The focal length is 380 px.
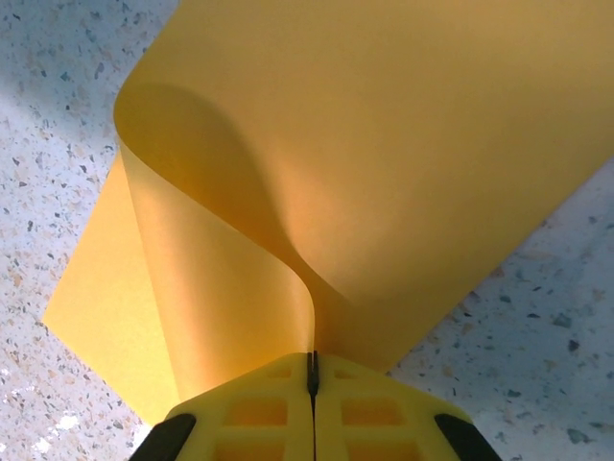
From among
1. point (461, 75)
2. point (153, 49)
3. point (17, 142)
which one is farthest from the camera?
point (17, 142)

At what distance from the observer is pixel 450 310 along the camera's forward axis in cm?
8.4

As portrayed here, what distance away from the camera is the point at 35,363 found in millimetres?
145

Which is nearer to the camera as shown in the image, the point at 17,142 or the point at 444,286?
the point at 444,286

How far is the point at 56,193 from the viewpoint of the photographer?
0.398 ft

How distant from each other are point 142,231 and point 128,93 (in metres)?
0.038

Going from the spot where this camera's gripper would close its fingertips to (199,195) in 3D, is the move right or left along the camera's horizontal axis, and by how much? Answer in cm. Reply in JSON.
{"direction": "left", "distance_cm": 3.0}

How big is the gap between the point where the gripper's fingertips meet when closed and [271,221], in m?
0.039

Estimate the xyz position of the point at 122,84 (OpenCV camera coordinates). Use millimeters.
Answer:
(-51, -41, 102)

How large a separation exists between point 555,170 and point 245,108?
6.8 centimetres

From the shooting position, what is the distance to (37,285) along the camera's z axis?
0.134 meters

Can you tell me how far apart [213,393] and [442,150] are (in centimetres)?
6.6

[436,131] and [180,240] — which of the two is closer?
[436,131]

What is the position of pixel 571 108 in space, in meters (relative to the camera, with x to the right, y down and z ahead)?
(0.048, -0.023, 0.068)

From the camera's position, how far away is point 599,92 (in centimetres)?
6.6

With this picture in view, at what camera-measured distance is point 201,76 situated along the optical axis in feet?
0.303

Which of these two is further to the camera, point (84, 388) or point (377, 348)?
point (84, 388)

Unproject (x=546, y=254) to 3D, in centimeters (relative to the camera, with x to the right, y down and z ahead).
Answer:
(4.8, 0.4, 7.5)

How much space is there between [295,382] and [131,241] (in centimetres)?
7.0

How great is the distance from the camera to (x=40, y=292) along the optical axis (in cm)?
13.5

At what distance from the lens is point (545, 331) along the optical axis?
0.078 meters

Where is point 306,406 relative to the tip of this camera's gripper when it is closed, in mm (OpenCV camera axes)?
(-2, -5, -28)

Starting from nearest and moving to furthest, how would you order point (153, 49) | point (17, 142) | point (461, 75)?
point (461, 75)
point (153, 49)
point (17, 142)

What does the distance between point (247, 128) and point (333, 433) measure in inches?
2.69

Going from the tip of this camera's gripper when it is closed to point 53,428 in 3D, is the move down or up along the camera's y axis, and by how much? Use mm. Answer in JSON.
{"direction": "down", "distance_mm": 44}

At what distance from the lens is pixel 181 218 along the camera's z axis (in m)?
0.099

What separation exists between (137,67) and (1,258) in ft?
0.317
